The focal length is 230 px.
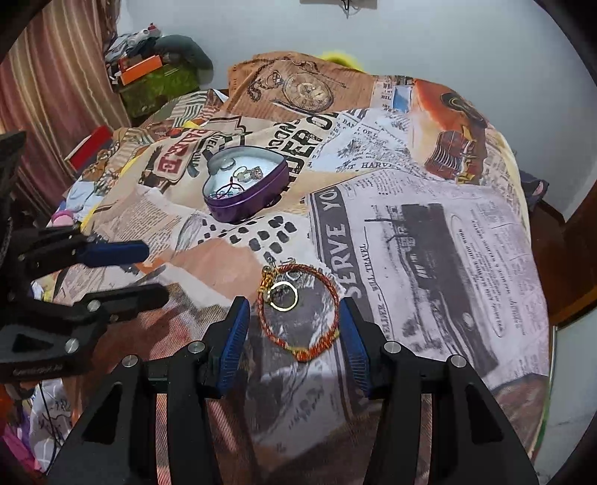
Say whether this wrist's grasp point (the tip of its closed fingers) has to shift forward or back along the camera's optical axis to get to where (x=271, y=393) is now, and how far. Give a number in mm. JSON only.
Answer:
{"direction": "back", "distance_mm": 26}

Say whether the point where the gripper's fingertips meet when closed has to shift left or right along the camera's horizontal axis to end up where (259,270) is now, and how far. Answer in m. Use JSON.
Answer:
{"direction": "left", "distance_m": 0.023}

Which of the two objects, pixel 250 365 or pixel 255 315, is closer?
pixel 250 365

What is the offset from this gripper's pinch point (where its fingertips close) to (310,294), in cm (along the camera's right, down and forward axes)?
(1.2, -0.5, 1.8)

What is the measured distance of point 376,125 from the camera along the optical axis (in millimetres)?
331

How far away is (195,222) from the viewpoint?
0.796 ft

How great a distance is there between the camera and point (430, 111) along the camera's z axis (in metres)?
0.42

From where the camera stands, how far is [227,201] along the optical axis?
22.2 centimetres

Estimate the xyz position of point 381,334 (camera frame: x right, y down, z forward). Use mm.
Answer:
(37, 36, 84)

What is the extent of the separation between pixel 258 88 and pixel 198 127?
0.18 m

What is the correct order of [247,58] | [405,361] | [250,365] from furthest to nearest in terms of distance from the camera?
1. [247,58]
2. [250,365]
3. [405,361]

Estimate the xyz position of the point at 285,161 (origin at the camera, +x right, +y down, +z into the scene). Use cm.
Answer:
(-0.6, -9.5, 24.6)

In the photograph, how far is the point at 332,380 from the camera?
109 mm

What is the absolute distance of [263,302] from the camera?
0.477 ft

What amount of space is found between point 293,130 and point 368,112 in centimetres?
14.8

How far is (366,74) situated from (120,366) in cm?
83.1

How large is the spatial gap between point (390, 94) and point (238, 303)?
687 mm

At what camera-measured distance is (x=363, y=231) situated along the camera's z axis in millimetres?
179

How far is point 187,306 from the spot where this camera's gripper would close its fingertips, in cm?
7.2

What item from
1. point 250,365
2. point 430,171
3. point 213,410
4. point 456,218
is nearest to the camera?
point 213,410

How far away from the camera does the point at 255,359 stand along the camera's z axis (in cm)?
11.9

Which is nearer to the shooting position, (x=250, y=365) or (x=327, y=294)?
(x=250, y=365)

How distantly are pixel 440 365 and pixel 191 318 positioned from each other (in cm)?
13.9

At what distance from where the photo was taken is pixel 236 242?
176 mm

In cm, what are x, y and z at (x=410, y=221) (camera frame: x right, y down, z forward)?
(10.9, -2.3, 18.9)

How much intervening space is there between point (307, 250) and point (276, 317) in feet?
0.18
